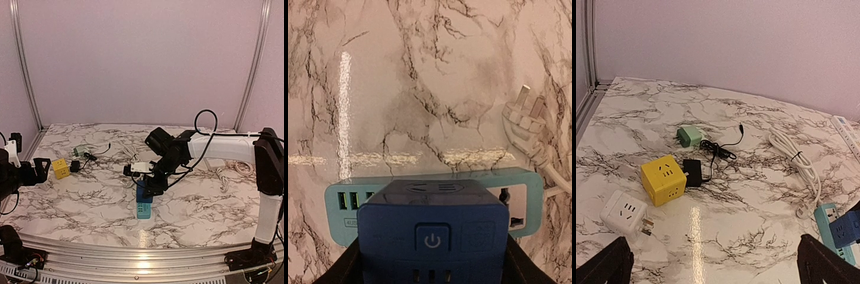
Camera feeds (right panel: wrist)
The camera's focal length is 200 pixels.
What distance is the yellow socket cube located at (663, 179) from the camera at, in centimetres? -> 30.7 cm
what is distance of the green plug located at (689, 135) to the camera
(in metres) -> 0.432 m
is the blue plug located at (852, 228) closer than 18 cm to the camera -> no
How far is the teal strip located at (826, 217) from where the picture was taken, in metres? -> 0.364 m
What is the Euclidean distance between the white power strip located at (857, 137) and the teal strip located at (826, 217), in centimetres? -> 47.2 cm
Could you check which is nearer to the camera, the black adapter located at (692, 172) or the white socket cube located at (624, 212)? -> the white socket cube
